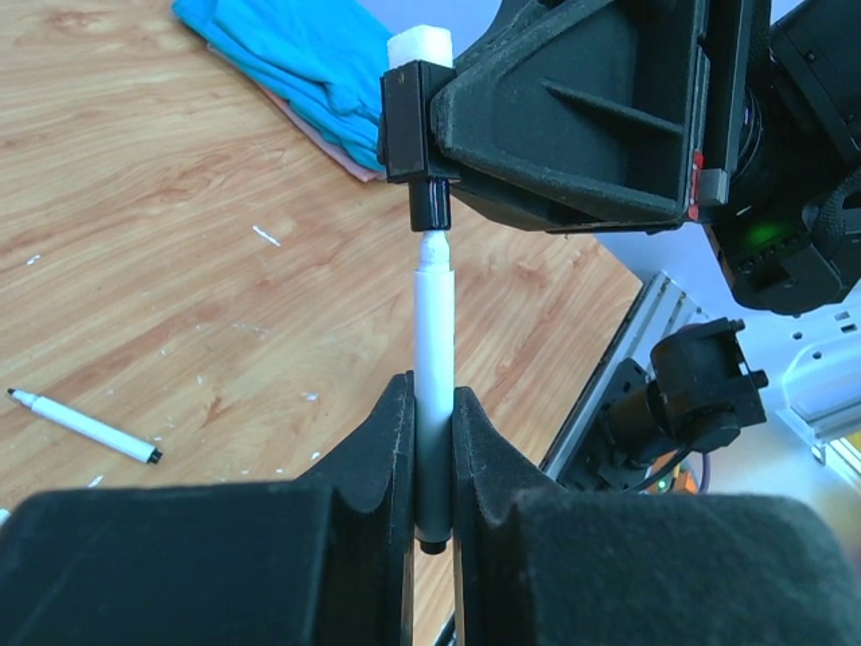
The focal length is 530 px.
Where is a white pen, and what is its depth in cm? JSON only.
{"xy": [49, 409], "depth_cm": 28.6}
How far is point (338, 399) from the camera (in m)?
0.38
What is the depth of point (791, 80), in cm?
19.8
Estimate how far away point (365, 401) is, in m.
0.39
